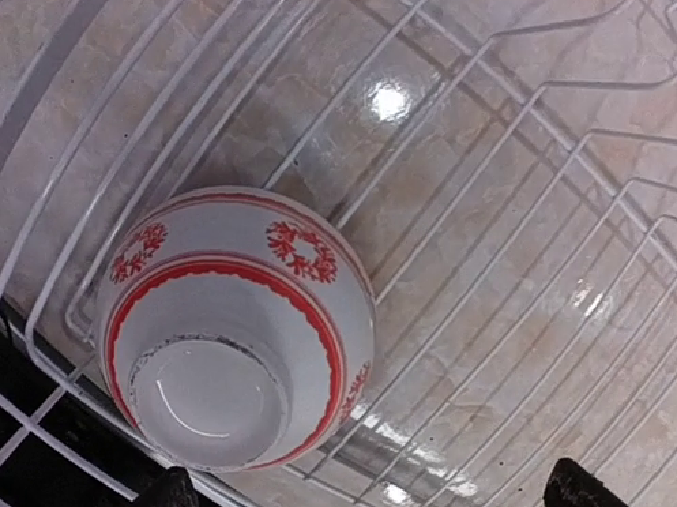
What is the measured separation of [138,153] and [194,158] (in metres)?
0.026

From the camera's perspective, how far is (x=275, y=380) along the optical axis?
133 mm

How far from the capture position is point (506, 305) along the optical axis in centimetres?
22.2

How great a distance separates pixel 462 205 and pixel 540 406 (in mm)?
120

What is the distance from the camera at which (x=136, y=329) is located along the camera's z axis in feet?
0.454

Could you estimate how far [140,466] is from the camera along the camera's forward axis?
22.4cm

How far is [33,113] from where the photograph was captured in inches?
7.48

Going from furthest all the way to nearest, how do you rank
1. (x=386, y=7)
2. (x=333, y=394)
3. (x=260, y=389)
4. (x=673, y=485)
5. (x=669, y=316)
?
(x=673, y=485)
(x=669, y=316)
(x=386, y=7)
(x=333, y=394)
(x=260, y=389)

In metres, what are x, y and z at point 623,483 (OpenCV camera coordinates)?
(0.186, 0.153, 0.254)

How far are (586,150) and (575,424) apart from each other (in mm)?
152

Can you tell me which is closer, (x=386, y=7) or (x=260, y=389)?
(x=260, y=389)

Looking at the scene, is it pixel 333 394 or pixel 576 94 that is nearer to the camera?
pixel 333 394

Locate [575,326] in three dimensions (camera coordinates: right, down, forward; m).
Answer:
(0.122, 0.038, 0.227)

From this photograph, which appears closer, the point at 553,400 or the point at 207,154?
the point at 207,154

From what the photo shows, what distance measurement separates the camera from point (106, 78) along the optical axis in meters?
0.190

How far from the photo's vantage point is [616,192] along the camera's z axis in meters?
0.214

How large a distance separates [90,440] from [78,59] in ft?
0.608

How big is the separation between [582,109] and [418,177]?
90 millimetres

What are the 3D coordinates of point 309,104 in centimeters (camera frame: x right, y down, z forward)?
(-1.3, -6.3, 19.8)

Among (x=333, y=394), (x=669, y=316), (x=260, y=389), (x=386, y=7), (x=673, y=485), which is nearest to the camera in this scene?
(x=260, y=389)

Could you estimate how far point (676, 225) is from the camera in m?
0.220

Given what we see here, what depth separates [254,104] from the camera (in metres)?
0.197
